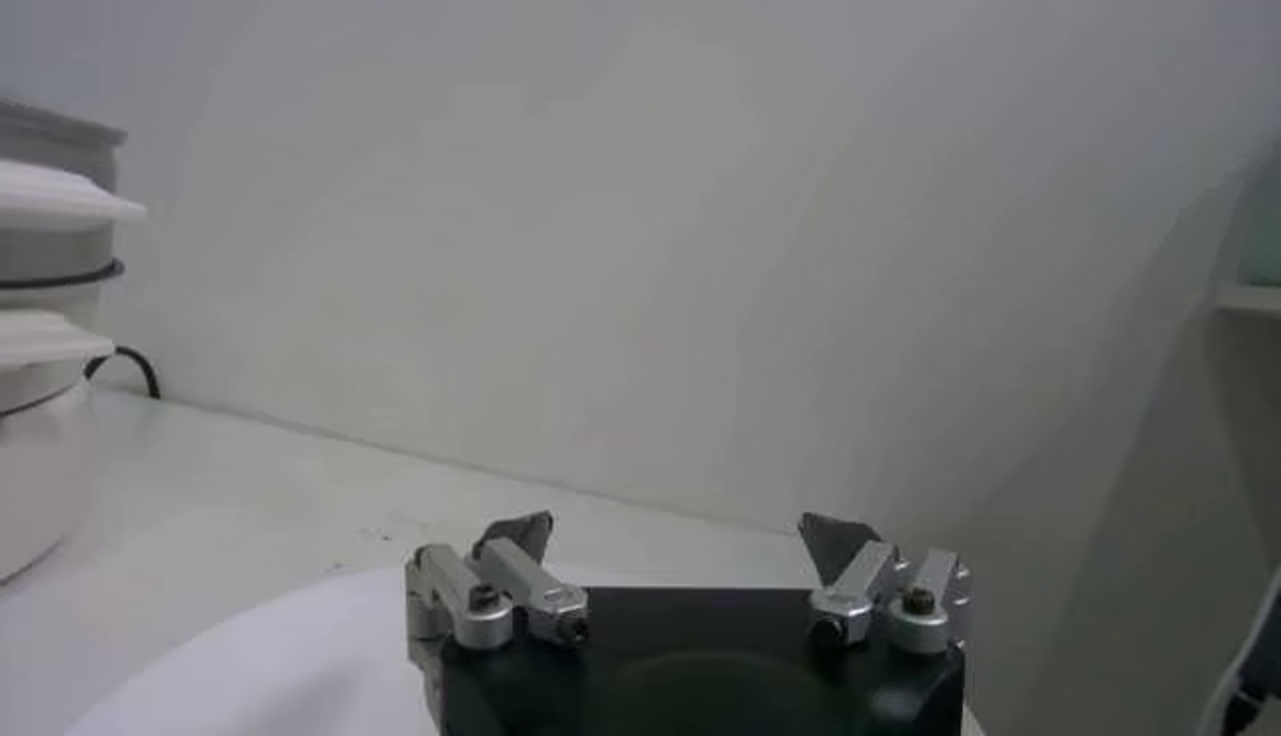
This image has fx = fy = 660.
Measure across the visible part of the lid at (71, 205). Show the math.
Real size ~ 2.3 cm
Edge pixels: (69, 230), (74, 174)
Size in pixels = sqrt((74 - 69)**2 + (230 - 174)**2) = 56 px
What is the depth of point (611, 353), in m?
0.55
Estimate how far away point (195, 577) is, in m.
0.35
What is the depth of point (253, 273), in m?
0.56
